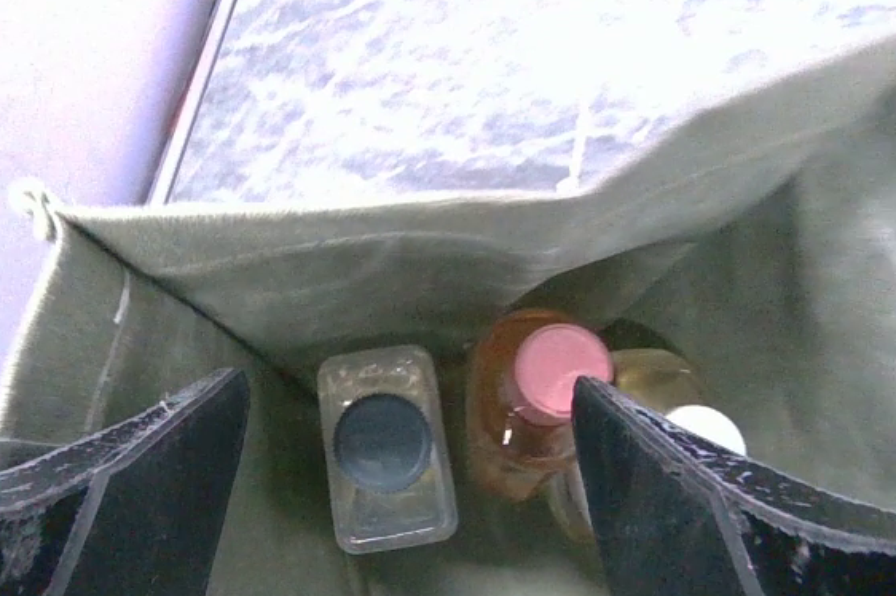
Question: Could you estimate how far the black cap located at (381, 432) is from the camera (inches)? A rough figure will do.
Answer: 9 inches.

Question: Please check if the black cap located at (381, 432)'s width goes beyond 0.56 inches. Write 1 for yes and 0 for no.
Answer: 1

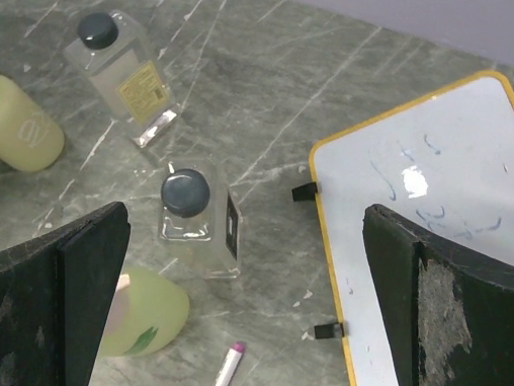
Question: Could you estimate how far the black cap located at (96, 28) is from the camera (inches)? A rough figure will do.
Answer: 15 inches.

